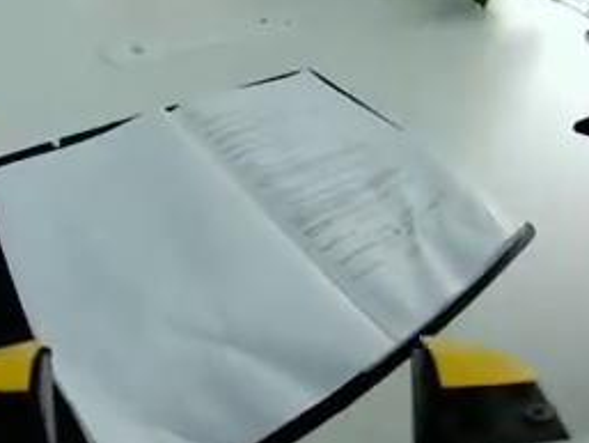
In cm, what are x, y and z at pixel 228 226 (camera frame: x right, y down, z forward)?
(-4.8, 0.4, 35.0)

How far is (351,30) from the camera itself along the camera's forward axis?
66.8 centimetres

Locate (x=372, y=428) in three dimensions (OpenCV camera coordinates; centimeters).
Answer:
(4.8, 12.2, 26.4)

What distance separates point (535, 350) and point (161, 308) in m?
0.260

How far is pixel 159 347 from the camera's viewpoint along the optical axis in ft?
0.900

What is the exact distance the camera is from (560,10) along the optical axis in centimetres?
100.6

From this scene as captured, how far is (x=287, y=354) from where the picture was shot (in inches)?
11.15

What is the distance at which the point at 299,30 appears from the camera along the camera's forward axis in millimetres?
638

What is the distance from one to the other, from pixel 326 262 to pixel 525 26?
0.788 meters

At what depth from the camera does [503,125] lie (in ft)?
1.733

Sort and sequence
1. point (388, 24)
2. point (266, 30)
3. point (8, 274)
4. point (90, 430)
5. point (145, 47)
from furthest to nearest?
point (388, 24) → point (266, 30) → point (145, 47) → point (8, 274) → point (90, 430)

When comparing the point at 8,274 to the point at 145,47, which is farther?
the point at 145,47

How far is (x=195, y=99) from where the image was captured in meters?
0.468

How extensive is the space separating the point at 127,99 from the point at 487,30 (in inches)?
25.28

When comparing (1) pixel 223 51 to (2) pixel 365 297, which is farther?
(1) pixel 223 51

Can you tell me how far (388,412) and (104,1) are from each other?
26.53 inches

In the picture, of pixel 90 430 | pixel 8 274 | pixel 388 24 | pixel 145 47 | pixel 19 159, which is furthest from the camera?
pixel 388 24

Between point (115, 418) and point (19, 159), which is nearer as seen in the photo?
point (115, 418)

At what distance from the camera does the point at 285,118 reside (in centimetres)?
45.9

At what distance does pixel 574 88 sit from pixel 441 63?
0.239 metres

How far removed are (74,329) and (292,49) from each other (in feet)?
1.468

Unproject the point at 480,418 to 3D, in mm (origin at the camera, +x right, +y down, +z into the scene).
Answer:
(35, 38, 80)

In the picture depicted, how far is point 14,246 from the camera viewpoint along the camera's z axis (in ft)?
0.999
